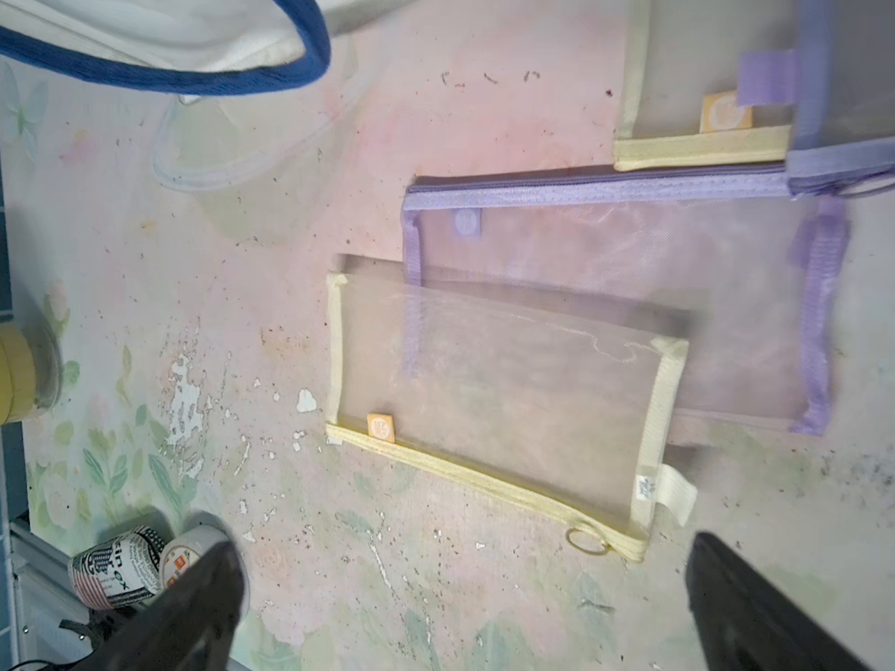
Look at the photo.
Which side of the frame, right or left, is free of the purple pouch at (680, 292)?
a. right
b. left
b. left
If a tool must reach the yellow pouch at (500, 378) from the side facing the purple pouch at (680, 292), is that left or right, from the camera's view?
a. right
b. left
a. right
